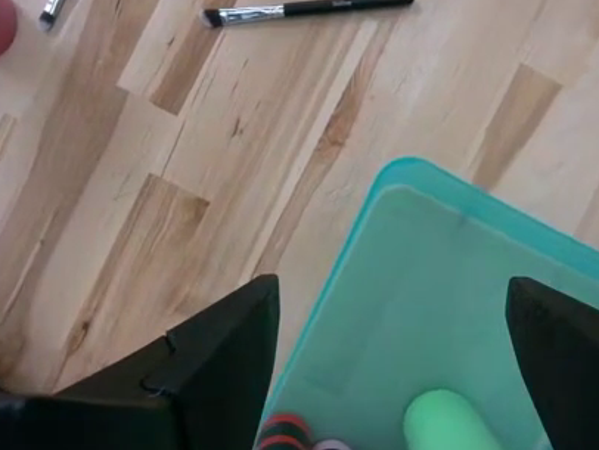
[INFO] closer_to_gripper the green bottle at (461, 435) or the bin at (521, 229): green bottle
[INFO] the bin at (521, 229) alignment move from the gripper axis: 4.1 inches right; 2.3 inches down
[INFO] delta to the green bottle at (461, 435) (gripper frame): 2.0 inches right; 5.5 inches down; 4.0 inches forward
